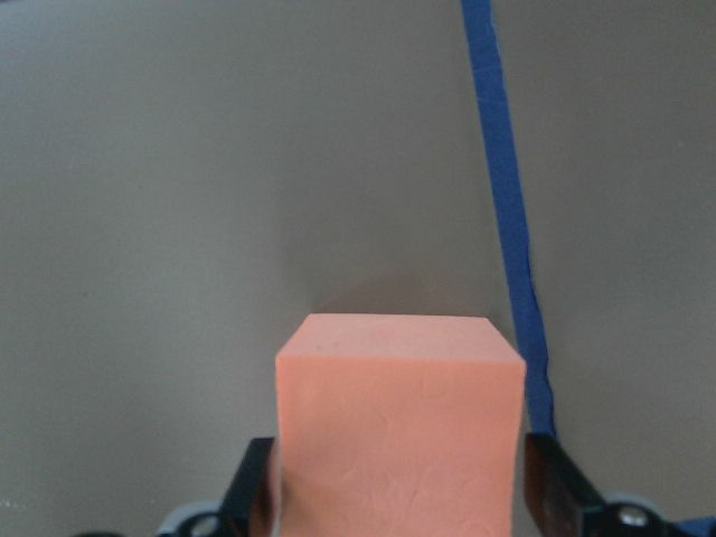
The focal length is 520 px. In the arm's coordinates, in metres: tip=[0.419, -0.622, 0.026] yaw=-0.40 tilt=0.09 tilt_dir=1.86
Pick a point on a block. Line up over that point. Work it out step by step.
Block: pixel (401, 405)
Going straight down, the gripper lands at: (398, 457)
Offset right in the picture ≈ 0.001 m
Offset up in the picture ≈ 0.025 m
Picture right, in the arm's axes = (cos(yaw), sin(yaw)) = (cos(-0.40), sin(-0.40)) = (0.921, -0.389)
Picture up, in the arm's axes = (-sin(yaw), cos(yaw)) = (0.389, 0.921)
Move = offset right × picture right + offset up × picture up = 0.001 × (0.921, -0.389) + 0.025 × (0.389, 0.921) = (0.011, 0.023) m
Target = tip + move = (0.419, -0.622) + (0.011, 0.023) = (0.430, -0.599) m
Distance to move = √(0.011² + 0.023²) = 0.025 m
Lined up before the move (within 0.02 m)? 0.025 ≥ 0.02, so no
